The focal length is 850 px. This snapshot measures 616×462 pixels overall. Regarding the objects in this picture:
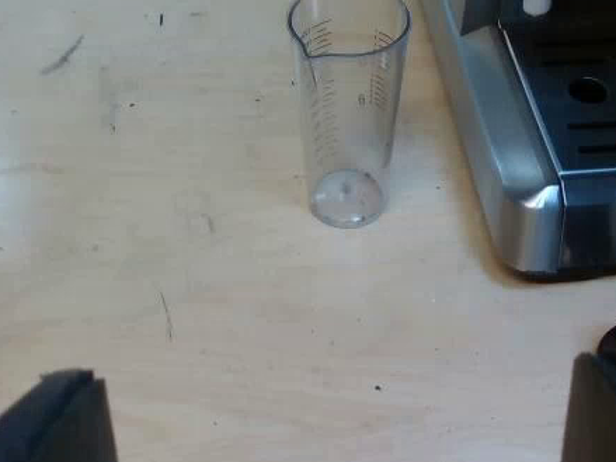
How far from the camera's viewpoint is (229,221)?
17.14 inches

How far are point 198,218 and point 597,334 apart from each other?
0.660 ft

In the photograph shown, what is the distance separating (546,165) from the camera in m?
0.38

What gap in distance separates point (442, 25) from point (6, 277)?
0.27 meters

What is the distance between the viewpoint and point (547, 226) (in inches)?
14.67

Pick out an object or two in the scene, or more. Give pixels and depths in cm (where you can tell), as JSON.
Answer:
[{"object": "measuring glass", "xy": [348, 108]}, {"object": "tabletop", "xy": [34, 228], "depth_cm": 43.4}, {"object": "espresso machine", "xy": [525, 157], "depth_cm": 38.5}]

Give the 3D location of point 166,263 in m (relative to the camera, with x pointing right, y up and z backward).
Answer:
(-0.070, -0.016, -0.418)

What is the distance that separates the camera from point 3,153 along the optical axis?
1.538 ft

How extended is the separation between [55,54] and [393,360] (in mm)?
293

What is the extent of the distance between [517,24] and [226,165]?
0.555 ft

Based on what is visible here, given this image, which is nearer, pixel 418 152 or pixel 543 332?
pixel 543 332

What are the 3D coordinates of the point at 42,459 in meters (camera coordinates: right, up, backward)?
(-0.029, -0.025, -0.093)

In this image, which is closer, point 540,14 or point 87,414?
point 87,414

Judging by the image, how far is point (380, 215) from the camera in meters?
0.44

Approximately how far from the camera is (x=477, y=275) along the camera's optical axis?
0.41 metres

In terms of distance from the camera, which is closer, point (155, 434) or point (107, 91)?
point (155, 434)

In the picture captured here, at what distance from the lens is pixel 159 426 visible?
1.185 feet

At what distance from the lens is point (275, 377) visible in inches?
14.79
